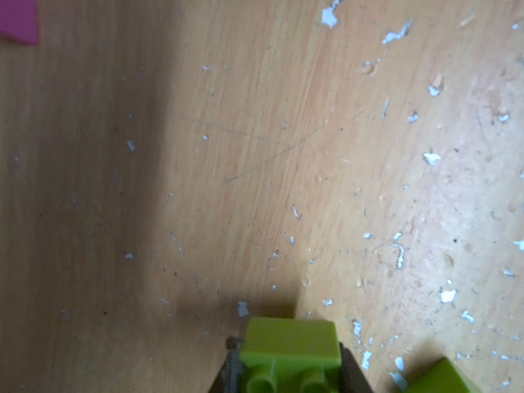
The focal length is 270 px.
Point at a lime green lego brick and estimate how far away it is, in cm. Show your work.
Pixel: (289, 364)
Endpoints: (241, 381), (338, 381)
Apparent size = 338 - 241 = 97 px
True size ≈ 2.9 cm
Distance = focal length * true size / apparent size = 270 * 2.9 / 97 = 8.1 cm
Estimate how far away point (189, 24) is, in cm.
9.9
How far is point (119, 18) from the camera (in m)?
0.100
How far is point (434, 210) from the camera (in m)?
0.108
